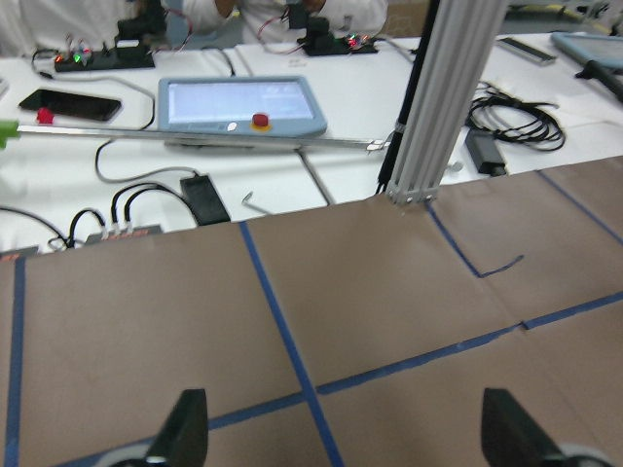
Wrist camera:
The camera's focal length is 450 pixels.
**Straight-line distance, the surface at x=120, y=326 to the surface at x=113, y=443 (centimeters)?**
8.6

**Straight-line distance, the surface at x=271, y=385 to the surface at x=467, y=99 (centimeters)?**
34.4

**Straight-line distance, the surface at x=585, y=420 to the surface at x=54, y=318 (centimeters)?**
42.8

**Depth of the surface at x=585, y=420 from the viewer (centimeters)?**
35.0

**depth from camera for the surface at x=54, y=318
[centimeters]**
36.1

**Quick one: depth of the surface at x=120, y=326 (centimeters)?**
36.1

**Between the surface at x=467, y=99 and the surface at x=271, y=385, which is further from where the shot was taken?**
surface at x=467, y=99

